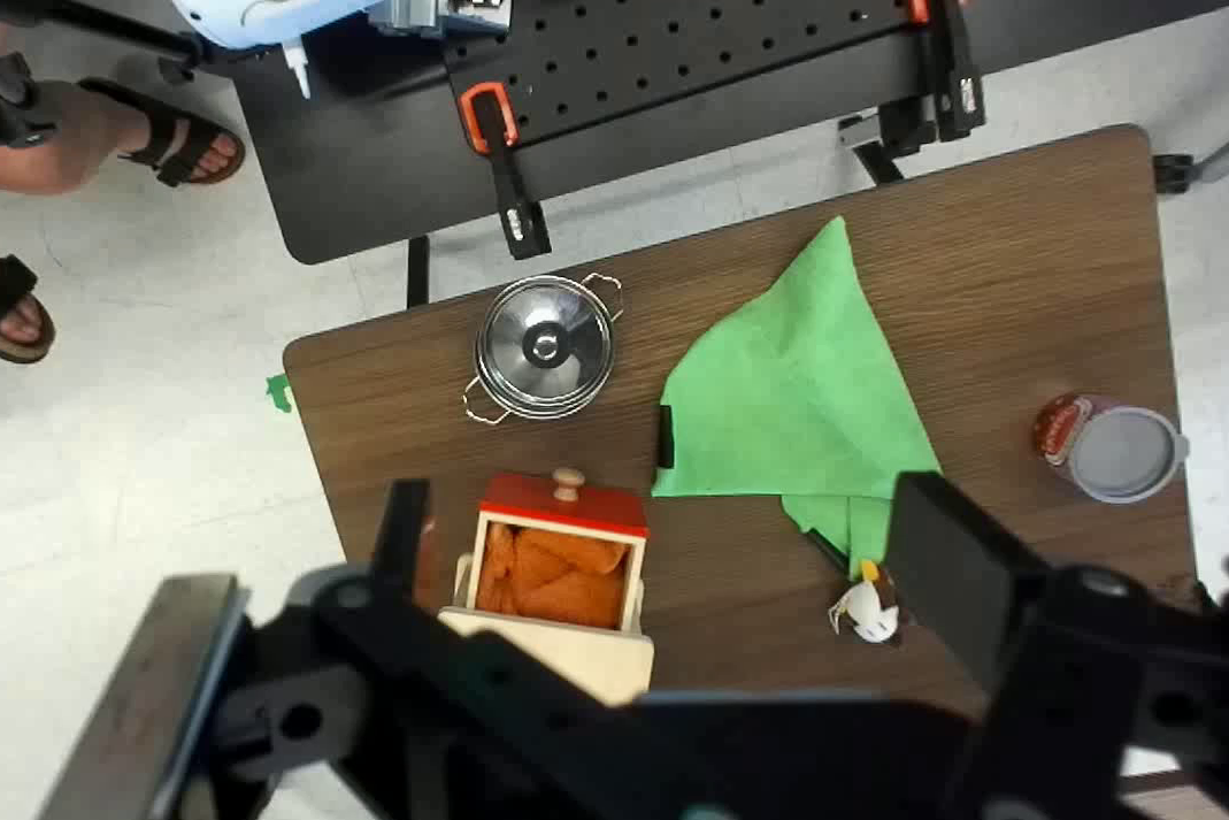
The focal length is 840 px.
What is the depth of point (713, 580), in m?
0.66
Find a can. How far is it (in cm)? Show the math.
Position in the image: (1112, 446)
Edges: (1078, 487), (1132, 406)
Apparent span = sqrt((1132 - 1078)^2 + (487 - 406)^2) = 97 px
Real span: about 6.1 cm
Depth = focal length * real span / apparent span = 840 * 6.1 / 97 = 52.8 cm
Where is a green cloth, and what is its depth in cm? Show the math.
Position in the image: (794, 421)
Edges: (707, 331), (932, 469)
Apparent span = sqrt((932 - 707)^2 + (469 - 331)^2) = 264 px
Real span: about 18.4 cm
Depth = focal length * real span / apparent span = 840 * 18.4 / 264 = 58.5 cm
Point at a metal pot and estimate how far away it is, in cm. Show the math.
Position in the image: (545, 337)
Edges: (531, 418), (554, 276)
Apparent span = sqrt((554 - 531)^2 + (418 - 276)^2) = 144 px
Real span: about 10.6 cm
Depth = focal length * real span / apparent span = 840 * 10.6 / 144 = 61.8 cm
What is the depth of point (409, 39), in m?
0.57
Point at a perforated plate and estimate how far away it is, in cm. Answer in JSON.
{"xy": [596, 59], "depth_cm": 56.3}
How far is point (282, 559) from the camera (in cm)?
156.2
